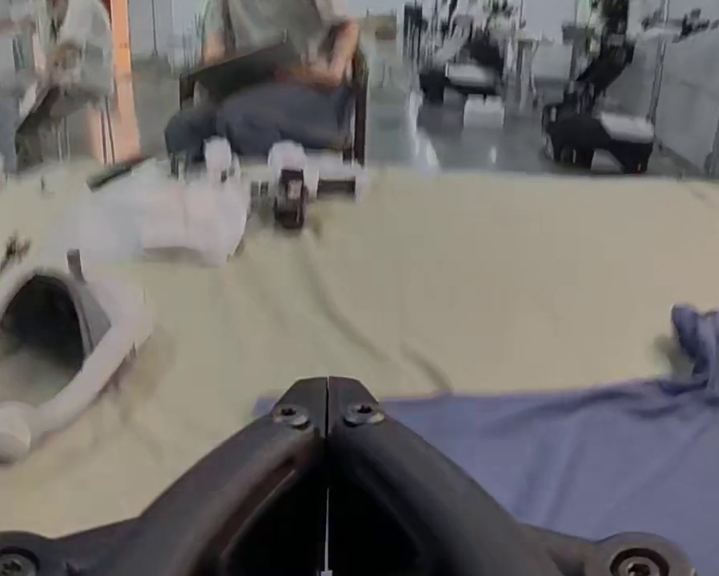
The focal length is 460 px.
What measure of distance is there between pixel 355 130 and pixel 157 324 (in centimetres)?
101.7

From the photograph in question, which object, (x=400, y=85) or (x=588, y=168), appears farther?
(x=400, y=85)

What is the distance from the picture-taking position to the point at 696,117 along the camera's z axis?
237.3 cm

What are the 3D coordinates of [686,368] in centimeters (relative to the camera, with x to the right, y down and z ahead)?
(38.2, 11.5, 45.1)

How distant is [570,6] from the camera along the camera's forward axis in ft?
14.75

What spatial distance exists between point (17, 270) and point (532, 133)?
3402 mm

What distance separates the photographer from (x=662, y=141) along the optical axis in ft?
9.41

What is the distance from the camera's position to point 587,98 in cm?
238.1

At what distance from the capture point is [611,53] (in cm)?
218.3

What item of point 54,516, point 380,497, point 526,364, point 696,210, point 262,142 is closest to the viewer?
point 380,497

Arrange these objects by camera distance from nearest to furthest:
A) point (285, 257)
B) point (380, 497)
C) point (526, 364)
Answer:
1. point (380, 497)
2. point (526, 364)
3. point (285, 257)

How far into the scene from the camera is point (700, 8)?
79.97 inches

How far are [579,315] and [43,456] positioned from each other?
0.61 meters

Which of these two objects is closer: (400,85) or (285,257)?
(285,257)

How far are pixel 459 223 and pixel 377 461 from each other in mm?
719

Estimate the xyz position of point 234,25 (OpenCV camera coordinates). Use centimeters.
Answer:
(-42.6, -88.4, 132.1)

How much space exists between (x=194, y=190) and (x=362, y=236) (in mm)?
285

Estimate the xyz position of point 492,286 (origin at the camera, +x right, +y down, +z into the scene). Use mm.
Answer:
(181, 2, 607)

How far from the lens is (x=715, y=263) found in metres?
0.64

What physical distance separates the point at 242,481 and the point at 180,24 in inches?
289.19

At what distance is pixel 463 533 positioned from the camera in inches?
2.55

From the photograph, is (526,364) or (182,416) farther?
(526,364)

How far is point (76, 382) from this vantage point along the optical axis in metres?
0.34
